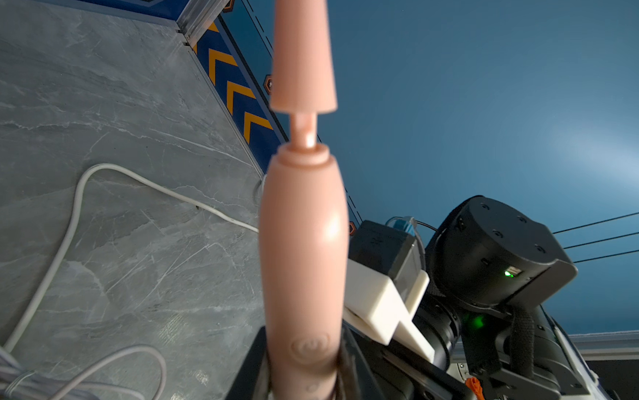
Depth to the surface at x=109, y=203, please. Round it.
approx. 32 centimeters

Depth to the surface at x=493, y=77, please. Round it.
approx. 45 centimeters

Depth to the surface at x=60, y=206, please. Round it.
approx. 27 centimeters

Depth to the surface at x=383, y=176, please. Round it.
approx. 58 centimeters

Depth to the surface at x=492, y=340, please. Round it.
approx. 21 centimeters

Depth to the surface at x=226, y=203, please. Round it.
approx. 48 centimeters

